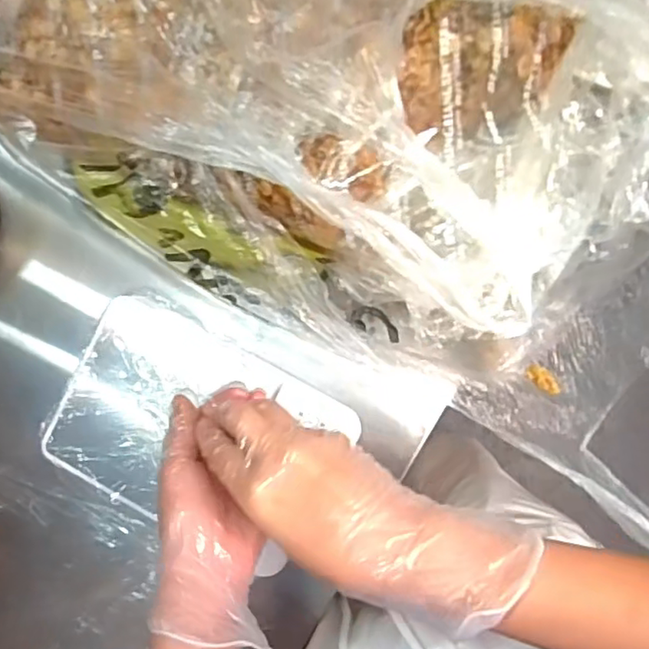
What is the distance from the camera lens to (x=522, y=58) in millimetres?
414

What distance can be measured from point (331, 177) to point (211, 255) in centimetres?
9.6

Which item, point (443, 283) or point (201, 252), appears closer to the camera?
point (443, 283)

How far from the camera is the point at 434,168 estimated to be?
1.161 feet

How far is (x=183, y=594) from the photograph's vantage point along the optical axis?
0.306 metres

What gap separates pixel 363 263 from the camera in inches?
16.72

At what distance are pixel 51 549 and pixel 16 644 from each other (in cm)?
13.6

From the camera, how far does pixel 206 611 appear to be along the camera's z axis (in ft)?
0.997

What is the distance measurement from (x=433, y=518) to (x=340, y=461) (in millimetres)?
51

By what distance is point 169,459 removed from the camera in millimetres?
349

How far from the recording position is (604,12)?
0.374m

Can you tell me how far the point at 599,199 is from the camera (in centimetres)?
42.9

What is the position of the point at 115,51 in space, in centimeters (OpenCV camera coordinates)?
(-13.5, -16.6, 40.7)

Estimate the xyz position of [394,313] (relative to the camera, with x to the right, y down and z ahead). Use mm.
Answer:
(46, -3, 462)

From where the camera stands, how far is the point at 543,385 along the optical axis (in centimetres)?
47.3

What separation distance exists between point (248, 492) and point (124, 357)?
0.232m

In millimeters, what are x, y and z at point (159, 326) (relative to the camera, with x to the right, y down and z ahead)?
(-134, 4, 483)

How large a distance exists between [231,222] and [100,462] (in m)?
0.221

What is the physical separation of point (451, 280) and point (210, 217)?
0.151 metres
